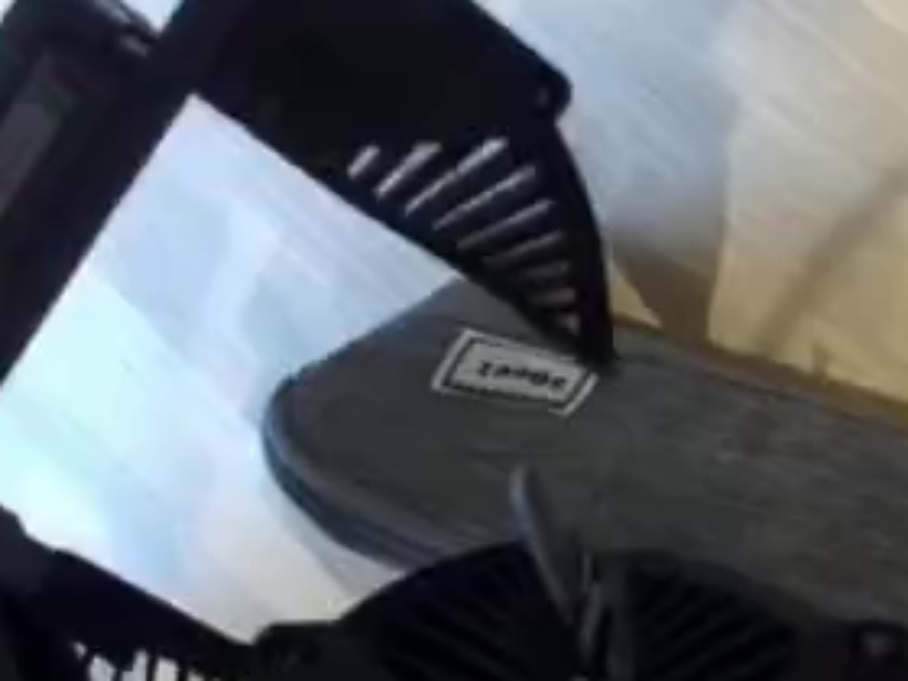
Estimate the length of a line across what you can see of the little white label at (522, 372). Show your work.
Actual size ≈ 3.5 cm
Endpoints: (447, 358), (590, 385)
Apparent size = √((590 - 447)² + (385 - 358)²) = 146 px
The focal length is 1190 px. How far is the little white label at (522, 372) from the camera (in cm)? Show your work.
Distance from the camera = focal length × actual size / apparent size = 1190 × 3.5 / 146 = 28.5 cm
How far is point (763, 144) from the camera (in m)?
0.29
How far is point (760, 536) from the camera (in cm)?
23.1
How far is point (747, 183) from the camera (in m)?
0.29
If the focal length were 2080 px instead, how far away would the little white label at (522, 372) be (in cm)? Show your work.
Distance from the camera = focal length × actual size / apparent size = 2080 × 3.5 / 146 = 49.9 cm
